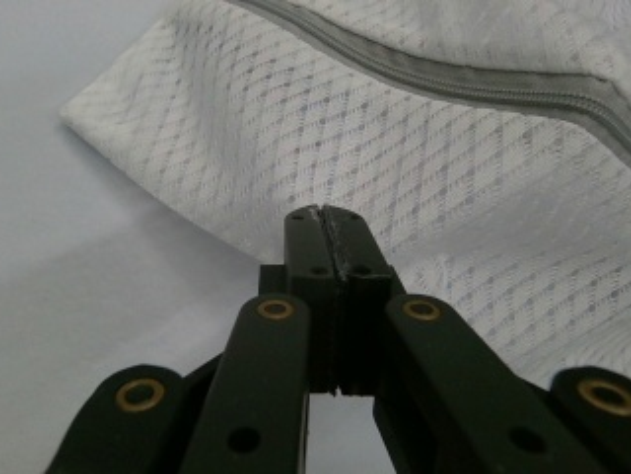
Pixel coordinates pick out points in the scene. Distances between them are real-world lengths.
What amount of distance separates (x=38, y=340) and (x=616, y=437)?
13.0cm

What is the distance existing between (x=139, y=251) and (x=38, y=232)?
0.099 ft

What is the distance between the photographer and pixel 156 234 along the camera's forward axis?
0.14 meters

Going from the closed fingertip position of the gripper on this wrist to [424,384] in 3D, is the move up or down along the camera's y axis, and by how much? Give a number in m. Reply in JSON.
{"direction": "down", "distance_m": 0.018}

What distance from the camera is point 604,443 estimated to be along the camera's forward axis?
55 mm

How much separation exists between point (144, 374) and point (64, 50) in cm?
13.8

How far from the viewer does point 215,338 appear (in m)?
0.13

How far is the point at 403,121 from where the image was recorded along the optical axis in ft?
0.51

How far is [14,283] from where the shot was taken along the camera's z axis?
11.6cm

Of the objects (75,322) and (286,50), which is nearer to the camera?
(75,322)

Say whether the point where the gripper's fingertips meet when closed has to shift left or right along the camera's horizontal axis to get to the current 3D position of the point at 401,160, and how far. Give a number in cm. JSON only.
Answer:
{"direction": "right", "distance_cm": 2.9}

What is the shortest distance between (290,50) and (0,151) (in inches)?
4.09

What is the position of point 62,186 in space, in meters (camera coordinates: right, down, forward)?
(-0.081, -0.016, 0.129)

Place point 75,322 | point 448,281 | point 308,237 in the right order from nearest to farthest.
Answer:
point 308,237
point 75,322
point 448,281

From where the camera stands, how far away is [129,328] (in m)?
0.12

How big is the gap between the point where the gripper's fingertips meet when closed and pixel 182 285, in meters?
0.05

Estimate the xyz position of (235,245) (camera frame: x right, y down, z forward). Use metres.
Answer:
(-0.026, 0.003, 0.135)

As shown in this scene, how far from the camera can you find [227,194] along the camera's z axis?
13.7 cm

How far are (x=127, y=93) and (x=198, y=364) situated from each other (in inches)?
3.77

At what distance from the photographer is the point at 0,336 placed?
4.37 inches

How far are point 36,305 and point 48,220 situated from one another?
2.6 centimetres

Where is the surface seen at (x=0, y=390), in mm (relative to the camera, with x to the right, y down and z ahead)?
(-85, 41, 108)

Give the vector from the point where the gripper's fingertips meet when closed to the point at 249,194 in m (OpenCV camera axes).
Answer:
(-0.021, -0.016, 0.024)

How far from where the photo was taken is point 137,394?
0.06 m

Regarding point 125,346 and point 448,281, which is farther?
point 448,281

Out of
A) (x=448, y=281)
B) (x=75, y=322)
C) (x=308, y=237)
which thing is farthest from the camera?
(x=448, y=281)
